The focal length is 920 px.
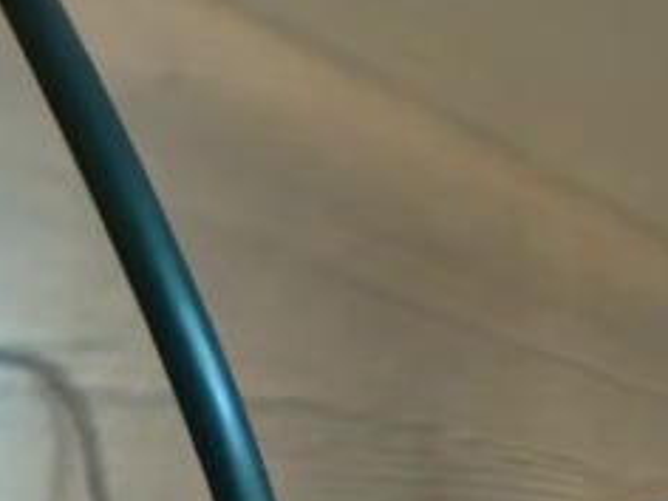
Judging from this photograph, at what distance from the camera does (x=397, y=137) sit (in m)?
0.711

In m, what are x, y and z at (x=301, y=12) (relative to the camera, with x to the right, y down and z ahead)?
(-0.023, -0.162, 0.644)

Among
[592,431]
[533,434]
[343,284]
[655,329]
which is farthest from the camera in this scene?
[655,329]

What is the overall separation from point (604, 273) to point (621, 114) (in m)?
0.167

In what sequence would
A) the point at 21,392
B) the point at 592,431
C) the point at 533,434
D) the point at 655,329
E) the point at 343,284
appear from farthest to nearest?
the point at 655,329 > the point at 592,431 > the point at 533,434 > the point at 343,284 > the point at 21,392

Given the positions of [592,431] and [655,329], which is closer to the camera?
[592,431]

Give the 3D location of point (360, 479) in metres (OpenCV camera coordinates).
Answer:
(0.017, 0.152, 0.598)

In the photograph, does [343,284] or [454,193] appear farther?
[454,193]

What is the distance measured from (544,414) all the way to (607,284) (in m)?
0.169

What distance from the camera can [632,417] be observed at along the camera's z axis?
2.695 feet

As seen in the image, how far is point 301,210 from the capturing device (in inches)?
24.60

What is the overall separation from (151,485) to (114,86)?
23.6 cm

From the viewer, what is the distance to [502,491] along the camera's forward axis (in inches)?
27.00

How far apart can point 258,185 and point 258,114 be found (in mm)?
51

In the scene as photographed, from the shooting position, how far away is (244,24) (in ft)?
2.088

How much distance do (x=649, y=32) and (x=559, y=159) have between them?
0.180 m

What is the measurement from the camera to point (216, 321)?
1.827 ft

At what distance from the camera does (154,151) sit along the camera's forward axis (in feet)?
1.838

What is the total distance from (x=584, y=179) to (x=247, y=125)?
0.369 m

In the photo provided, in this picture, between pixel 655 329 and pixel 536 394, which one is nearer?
pixel 536 394

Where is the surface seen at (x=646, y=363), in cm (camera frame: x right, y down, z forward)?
(29.2, 10.7, 86.2)

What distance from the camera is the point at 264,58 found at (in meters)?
0.640

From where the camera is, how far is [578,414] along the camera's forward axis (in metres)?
0.772
